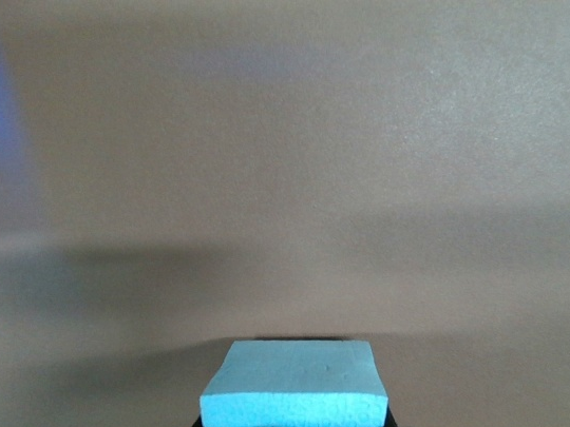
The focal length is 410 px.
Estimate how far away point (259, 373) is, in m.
0.138
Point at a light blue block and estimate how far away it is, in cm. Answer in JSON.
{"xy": [295, 410], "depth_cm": 12.2}
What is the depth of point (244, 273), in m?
0.191
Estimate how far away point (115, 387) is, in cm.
19.7
